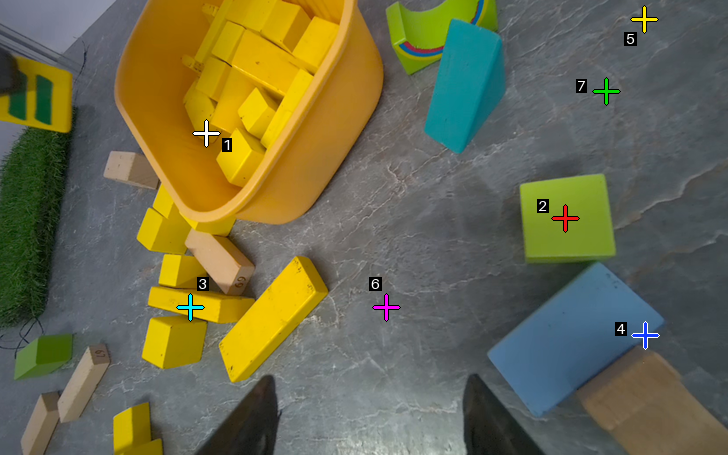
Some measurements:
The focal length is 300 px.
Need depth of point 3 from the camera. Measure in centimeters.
21.8
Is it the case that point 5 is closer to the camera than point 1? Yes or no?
Yes.
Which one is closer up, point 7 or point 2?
point 2
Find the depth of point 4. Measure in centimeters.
11.1
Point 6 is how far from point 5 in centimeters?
18.8
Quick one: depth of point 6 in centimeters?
17.7
